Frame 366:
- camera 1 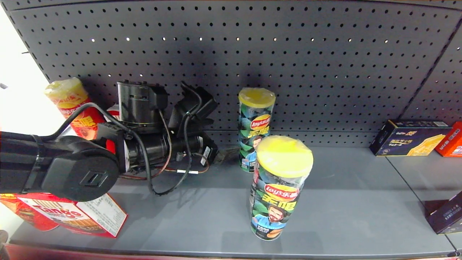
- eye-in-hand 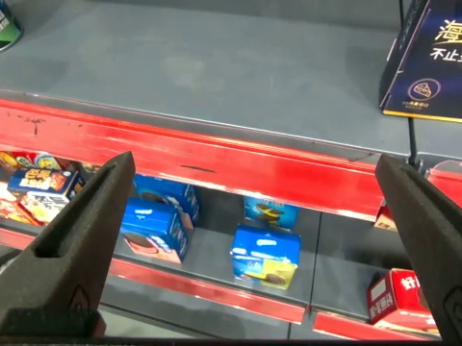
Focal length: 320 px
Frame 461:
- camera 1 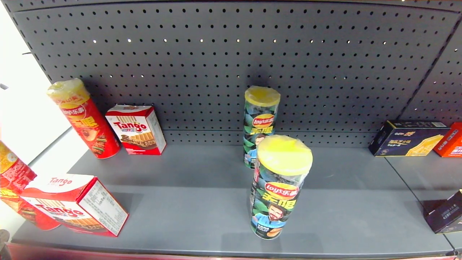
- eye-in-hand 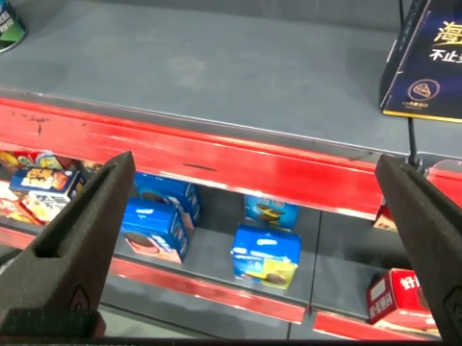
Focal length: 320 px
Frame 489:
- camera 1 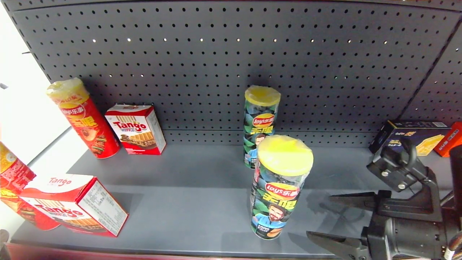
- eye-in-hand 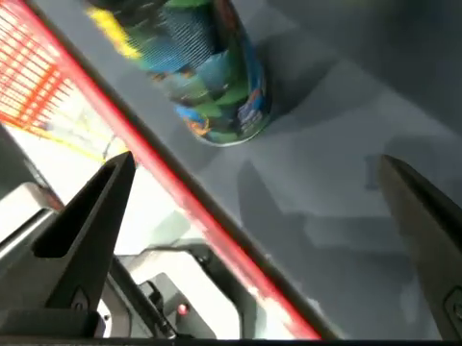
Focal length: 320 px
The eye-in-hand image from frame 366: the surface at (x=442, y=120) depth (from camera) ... 212 mm
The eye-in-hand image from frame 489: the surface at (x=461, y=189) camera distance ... 204 mm
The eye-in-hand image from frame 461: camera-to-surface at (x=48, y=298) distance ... 65 mm
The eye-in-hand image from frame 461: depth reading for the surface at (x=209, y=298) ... 599 mm
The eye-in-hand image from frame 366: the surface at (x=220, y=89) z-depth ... 244 mm
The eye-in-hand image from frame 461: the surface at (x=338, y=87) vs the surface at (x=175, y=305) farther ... The surface at (x=175, y=305)
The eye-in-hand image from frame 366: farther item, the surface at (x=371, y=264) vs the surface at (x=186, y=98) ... The surface at (x=371, y=264)
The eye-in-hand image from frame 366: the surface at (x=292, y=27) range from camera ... 285 mm
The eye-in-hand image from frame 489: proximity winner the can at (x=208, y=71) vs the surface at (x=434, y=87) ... The can at (x=208, y=71)
